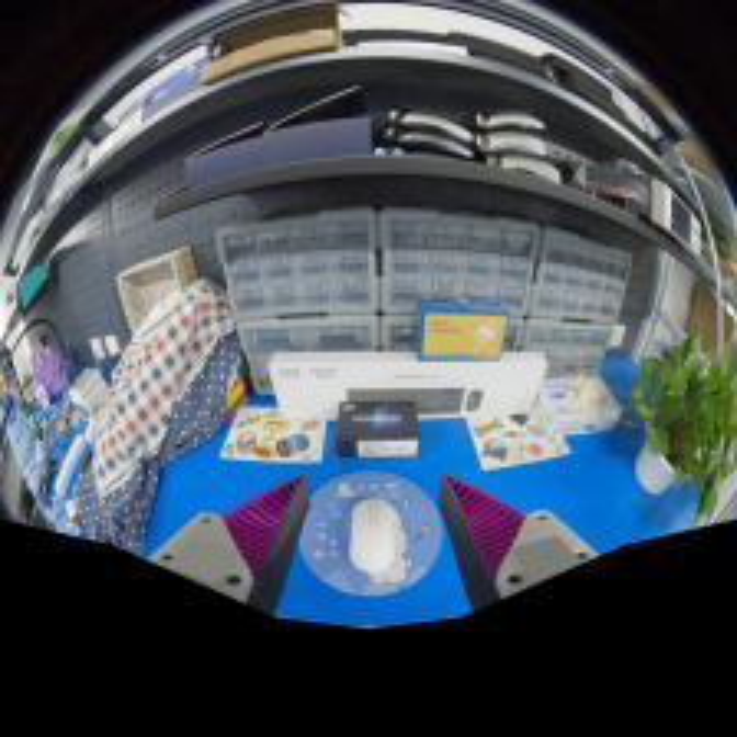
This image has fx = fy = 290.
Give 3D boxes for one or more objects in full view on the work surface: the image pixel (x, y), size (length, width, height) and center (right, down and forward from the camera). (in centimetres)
- black box: [363, 429]; [13.6, 9.1, 5.5]; [1.7, 11.5, 50.9] cm
- sticker sheet: [518, 439]; [21.1, 11.7, 3.8]; [30.1, 12.3, 49.3] cm

